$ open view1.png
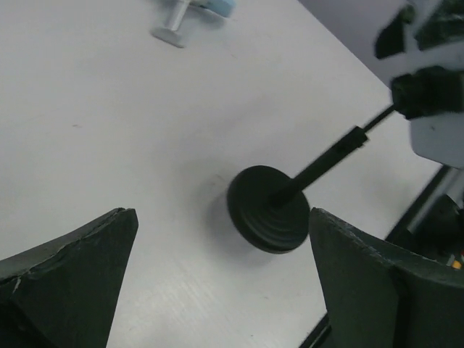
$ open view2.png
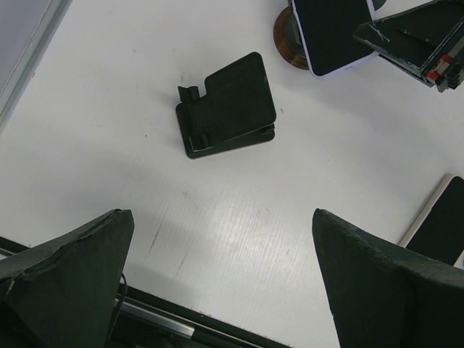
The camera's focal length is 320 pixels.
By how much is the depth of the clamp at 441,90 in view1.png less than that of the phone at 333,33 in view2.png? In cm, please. 12.4
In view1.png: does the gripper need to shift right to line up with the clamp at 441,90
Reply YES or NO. YES
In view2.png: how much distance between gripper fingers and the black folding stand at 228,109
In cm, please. 18.0
